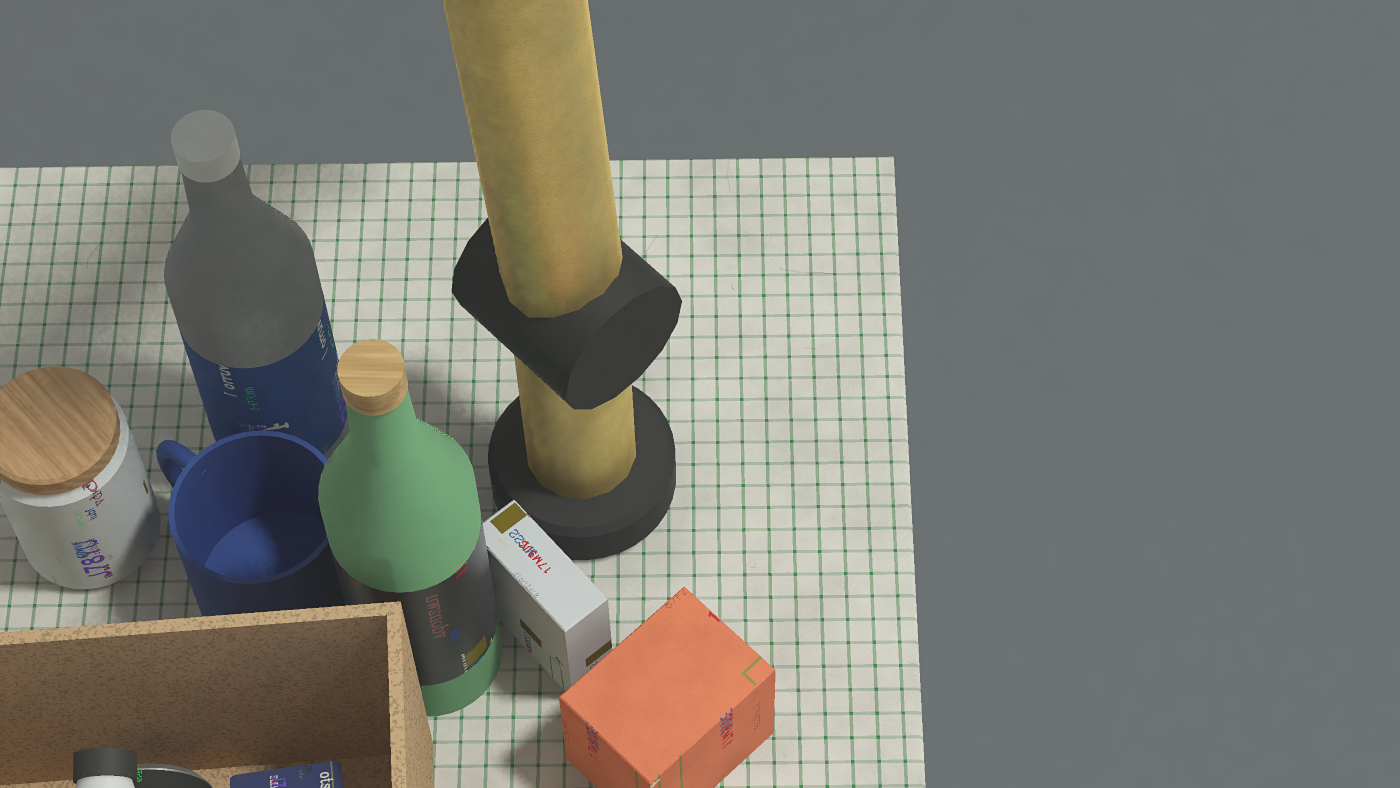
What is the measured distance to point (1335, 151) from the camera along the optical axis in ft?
9.211

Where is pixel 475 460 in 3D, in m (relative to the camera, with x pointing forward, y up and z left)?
(1.605, -0.037, 0.125)

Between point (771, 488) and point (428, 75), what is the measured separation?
4.459 ft

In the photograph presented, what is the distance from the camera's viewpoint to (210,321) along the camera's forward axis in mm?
1429

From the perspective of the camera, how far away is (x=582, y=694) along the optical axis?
4.738 ft

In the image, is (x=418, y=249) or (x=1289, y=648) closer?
(x=418, y=249)

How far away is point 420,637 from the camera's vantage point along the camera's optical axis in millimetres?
1442

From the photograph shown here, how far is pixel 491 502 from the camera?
1591 millimetres

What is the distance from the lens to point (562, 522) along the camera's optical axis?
154.5 cm

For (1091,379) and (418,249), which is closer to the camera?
(418,249)

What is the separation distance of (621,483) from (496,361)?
0.128 meters

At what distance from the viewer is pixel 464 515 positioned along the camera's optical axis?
137.5 centimetres

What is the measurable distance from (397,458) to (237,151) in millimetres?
167

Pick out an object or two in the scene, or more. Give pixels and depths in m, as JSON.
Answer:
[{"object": "box", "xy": [670, 703], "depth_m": 1.441}]

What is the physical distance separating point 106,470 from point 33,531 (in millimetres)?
59

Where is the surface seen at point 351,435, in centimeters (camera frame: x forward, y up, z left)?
(132.7, -1.9, 16.1)

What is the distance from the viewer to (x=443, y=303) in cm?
165.7

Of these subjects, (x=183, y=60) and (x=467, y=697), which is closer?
(x=467, y=697)
